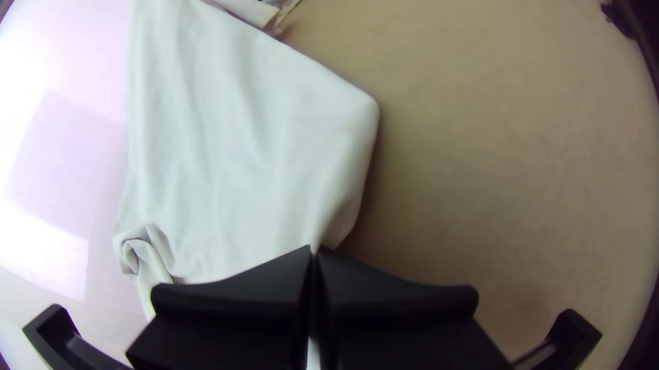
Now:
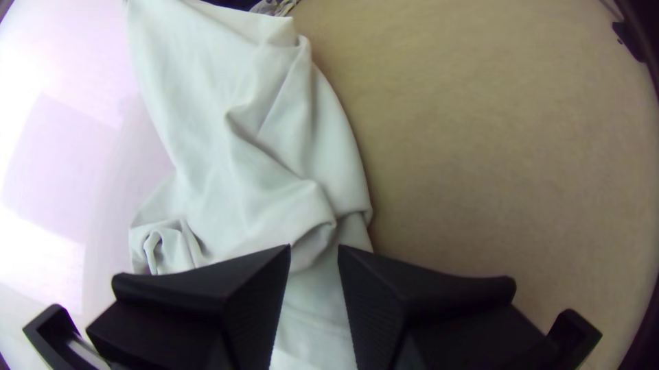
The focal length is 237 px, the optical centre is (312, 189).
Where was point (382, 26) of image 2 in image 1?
[379, 14]
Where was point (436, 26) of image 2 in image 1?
[428, 12]
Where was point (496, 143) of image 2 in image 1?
[482, 106]
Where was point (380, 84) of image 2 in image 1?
[375, 64]
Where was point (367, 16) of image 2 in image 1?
[366, 7]
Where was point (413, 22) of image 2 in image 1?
[407, 10]
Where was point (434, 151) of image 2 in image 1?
[423, 116]
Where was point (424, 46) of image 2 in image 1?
[416, 30]
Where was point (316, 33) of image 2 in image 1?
[319, 24]
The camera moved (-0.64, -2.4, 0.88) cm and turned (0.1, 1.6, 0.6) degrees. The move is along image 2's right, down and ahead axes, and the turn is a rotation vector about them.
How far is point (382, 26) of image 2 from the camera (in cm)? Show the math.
Match in image 1: (379, 14)
Lens distortion: too large to triangulate
Depth ≈ 19.0 cm
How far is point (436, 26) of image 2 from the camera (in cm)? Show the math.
Match in image 1: (428, 12)
Lens distortion: too large to triangulate
Depth ≈ 14.7 cm
